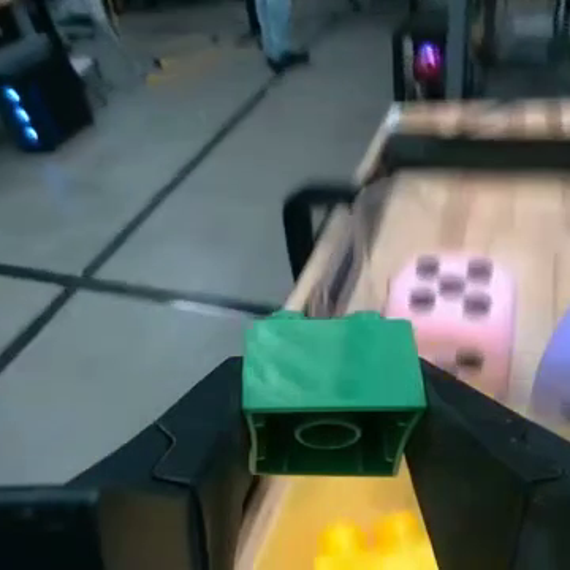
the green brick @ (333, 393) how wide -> 0.031 m.
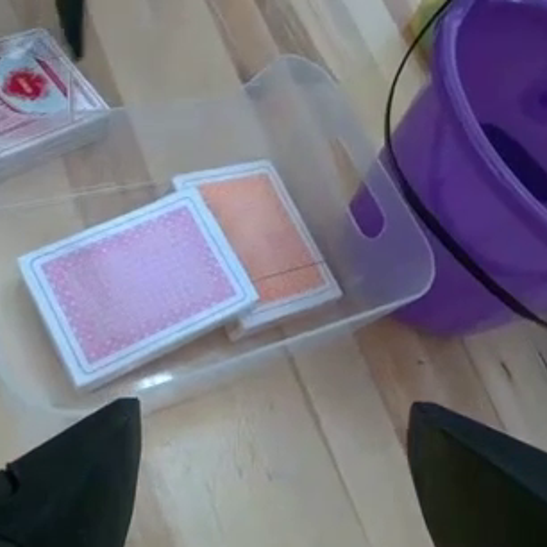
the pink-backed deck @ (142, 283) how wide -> 0.093 m.
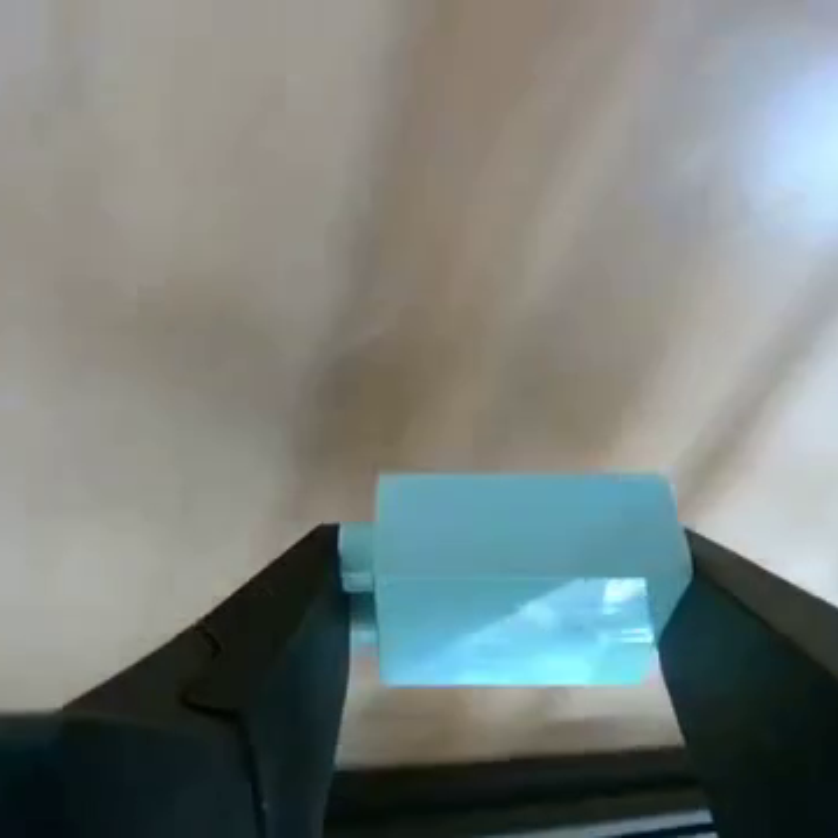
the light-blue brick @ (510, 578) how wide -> 0.036 m.
